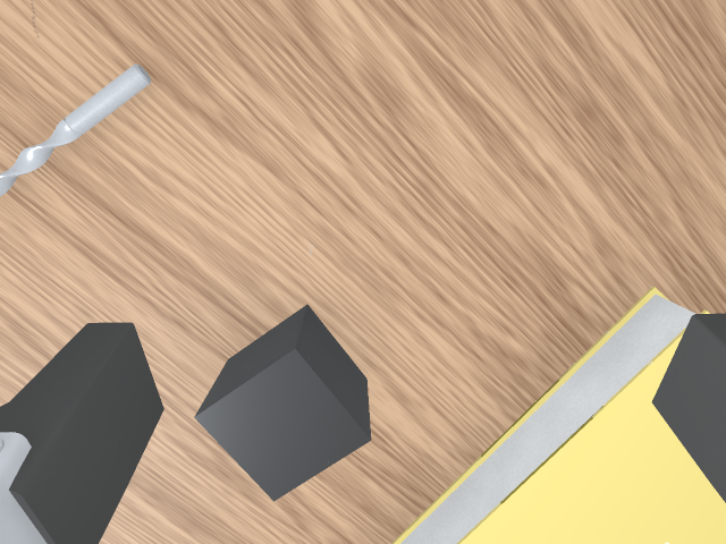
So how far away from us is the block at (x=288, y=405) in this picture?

11.8 cm from the camera.

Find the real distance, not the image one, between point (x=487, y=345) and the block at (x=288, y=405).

That's roughly 7.1 cm.

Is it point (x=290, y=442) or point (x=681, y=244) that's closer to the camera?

It looks like point (x=290, y=442) is nearer.

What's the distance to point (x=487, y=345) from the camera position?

15.2 cm from the camera.

